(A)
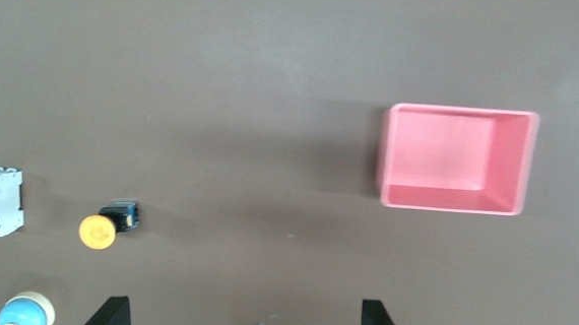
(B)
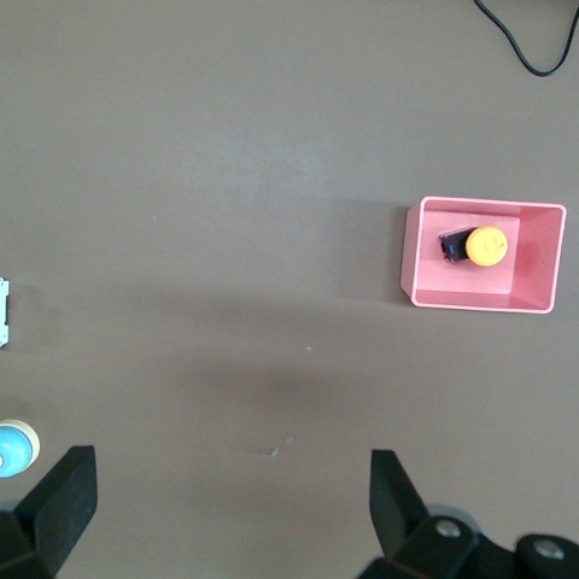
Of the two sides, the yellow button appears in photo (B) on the right.
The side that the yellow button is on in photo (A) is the left.
